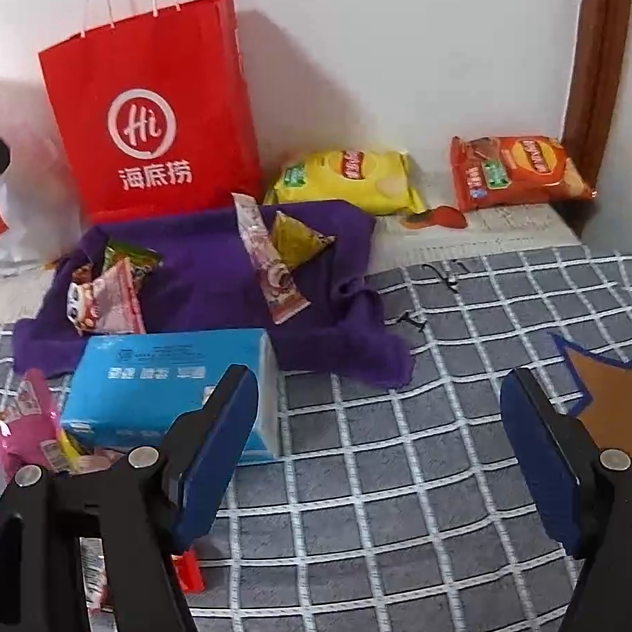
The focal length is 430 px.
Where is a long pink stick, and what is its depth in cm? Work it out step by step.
Location: (271, 270)
Opposite edges: (233, 203), (293, 315)
Apparent size = sqrt((293 - 233)^2 + (315 - 203)^2) = 127 px
True size ≈ 11.7 cm
Depth = focal length * true size / apparent size = 430 * 11.7 / 127 = 39.6 cm
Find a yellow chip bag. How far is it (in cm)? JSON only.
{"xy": [351, 180], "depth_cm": 50.6}
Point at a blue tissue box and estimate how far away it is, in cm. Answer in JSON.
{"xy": [164, 387], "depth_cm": 24.9}
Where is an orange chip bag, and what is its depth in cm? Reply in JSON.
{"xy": [517, 173], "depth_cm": 53.1}
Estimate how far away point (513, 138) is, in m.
0.569
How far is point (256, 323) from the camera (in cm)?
37.1
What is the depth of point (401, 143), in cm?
58.2
